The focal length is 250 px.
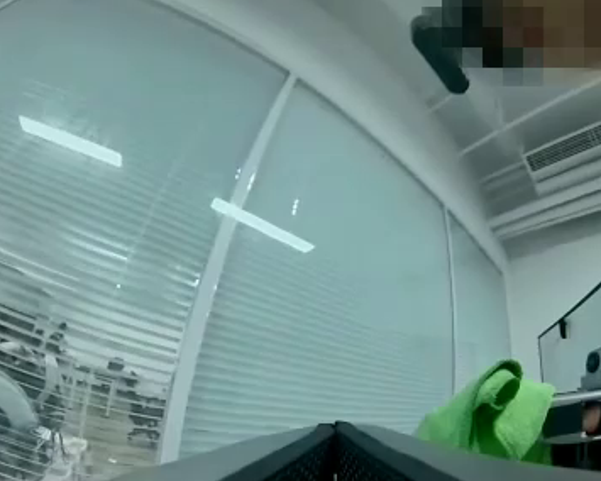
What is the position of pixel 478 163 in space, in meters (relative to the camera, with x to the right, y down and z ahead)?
(1.597, -0.779, 2.062)

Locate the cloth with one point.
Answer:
(495, 415)

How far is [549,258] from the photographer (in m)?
1.677

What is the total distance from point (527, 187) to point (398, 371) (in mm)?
2250

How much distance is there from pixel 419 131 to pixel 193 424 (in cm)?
186.2

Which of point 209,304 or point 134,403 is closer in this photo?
point 134,403

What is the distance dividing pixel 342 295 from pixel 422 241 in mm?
600

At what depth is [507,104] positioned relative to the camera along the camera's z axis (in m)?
1.572

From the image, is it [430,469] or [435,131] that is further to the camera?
[435,131]

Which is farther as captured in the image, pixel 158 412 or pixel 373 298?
pixel 373 298

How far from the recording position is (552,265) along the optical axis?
1624 millimetres

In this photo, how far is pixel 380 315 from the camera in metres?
0.796

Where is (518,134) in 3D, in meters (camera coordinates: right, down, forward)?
(1.808, -1.007, 1.742)

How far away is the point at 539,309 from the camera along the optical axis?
60.33 inches

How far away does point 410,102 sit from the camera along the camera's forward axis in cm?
169.1

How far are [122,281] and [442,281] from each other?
123.4cm

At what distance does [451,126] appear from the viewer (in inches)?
76.16

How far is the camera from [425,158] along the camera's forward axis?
1456 mm
